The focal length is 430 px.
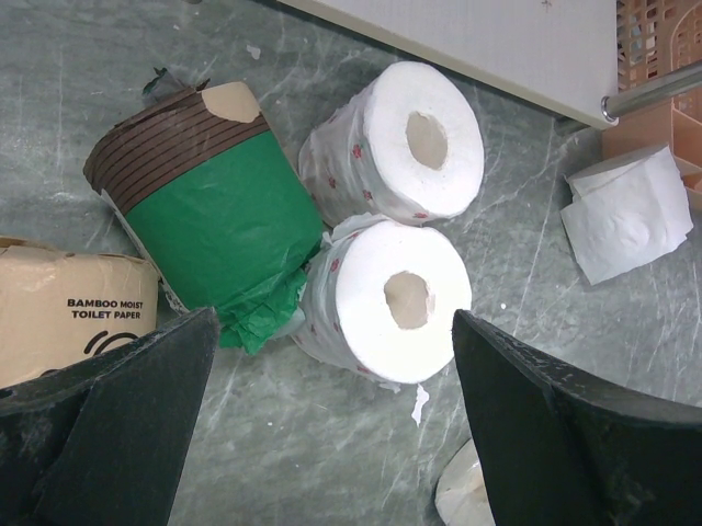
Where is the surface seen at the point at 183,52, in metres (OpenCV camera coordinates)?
(-0.133, -0.172, 0.342)

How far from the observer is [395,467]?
1.324 feet

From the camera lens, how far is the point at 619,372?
1.897 feet

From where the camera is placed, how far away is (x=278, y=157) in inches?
10.73

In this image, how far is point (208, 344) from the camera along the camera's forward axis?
0.455 feet

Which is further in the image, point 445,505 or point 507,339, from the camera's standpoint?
point 445,505

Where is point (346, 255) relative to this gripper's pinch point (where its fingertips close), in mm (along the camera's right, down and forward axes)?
(-4, -25, 119)

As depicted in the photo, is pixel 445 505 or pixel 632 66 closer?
pixel 445 505

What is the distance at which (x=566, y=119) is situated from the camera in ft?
1.844

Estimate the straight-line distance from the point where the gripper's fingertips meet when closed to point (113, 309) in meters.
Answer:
0.142

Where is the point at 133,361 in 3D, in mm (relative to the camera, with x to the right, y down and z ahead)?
(-46, 20, 90)

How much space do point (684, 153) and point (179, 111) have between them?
0.646m

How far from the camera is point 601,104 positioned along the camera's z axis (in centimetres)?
49.5

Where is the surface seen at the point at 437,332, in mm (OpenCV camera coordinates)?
(60, 46, 295)

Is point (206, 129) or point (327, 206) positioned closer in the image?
point (206, 129)

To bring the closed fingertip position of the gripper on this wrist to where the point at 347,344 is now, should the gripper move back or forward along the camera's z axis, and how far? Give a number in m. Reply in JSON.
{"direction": "forward", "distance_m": 0.117}

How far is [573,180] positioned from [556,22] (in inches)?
7.00

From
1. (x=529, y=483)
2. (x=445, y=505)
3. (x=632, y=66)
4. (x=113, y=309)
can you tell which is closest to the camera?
(x=529, y=483)

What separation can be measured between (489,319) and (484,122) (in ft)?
0.742

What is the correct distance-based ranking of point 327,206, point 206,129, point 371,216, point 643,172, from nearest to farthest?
1. point 206,129
2. point 371,216
3. point 327,206
4. point 643,172

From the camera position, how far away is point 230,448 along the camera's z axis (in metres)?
0.336

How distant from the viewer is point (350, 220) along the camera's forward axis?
29.7cm

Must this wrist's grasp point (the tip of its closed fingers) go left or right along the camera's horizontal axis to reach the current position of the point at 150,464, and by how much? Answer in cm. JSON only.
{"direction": "left", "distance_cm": 4.5}

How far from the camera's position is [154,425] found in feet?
0.311

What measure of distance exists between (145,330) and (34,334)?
5.4cm

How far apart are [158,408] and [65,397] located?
0.032 meters

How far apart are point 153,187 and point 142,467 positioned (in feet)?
0.599
